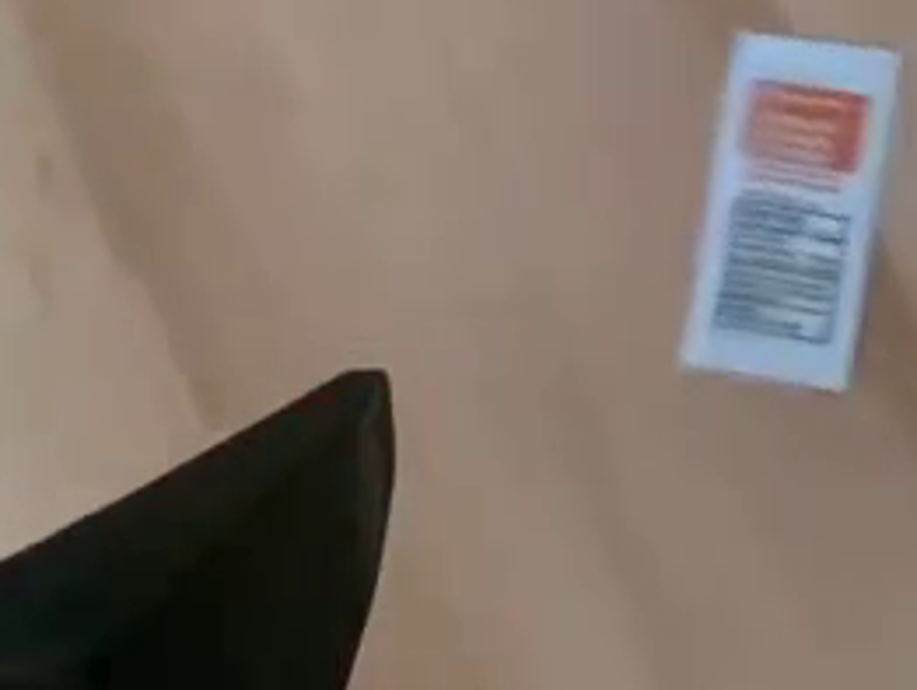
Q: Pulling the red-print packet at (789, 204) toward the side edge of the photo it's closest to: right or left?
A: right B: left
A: A
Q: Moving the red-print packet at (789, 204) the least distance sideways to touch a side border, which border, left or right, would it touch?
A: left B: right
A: B
